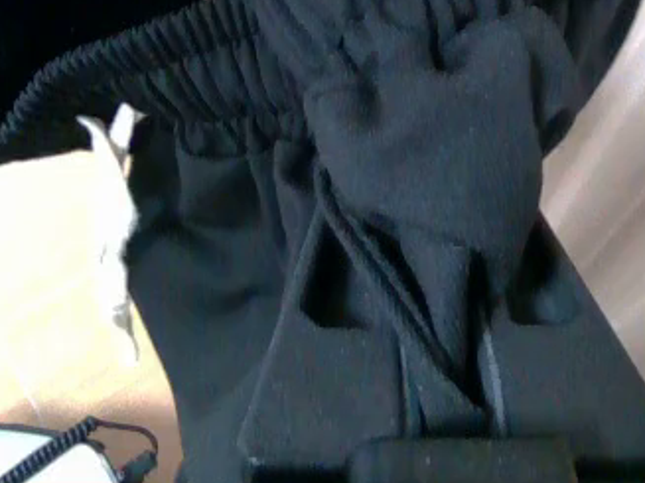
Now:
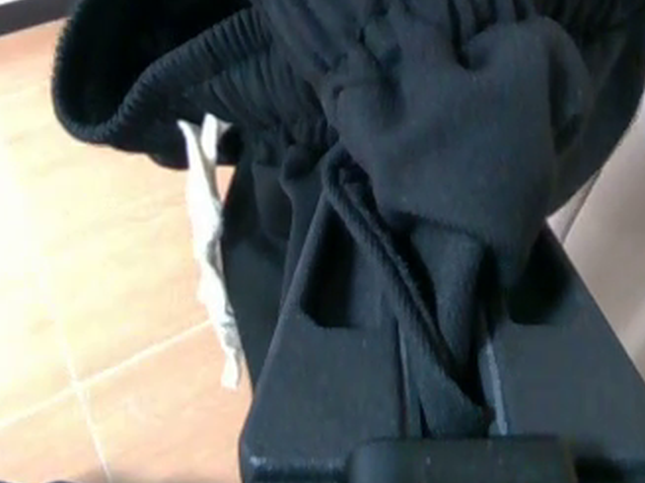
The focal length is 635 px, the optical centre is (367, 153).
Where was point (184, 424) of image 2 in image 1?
[110, 350]
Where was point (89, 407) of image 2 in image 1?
[8, 343]
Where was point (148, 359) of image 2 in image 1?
[66, 290]
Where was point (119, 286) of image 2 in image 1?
[25, 219]
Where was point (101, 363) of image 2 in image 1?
[15, 299]
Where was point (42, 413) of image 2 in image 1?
out of view
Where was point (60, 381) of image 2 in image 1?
out of view
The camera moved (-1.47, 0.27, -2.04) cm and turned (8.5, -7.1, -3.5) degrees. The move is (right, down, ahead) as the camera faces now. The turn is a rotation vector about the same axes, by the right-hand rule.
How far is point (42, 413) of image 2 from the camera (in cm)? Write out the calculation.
Same point in image 1: out of view, so can't triangulate
Depth ~ 101.4 cm
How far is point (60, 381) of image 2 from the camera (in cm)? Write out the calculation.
Same point in image 1: out of view, so can't triangulate
Depth ~ 104.9 cm
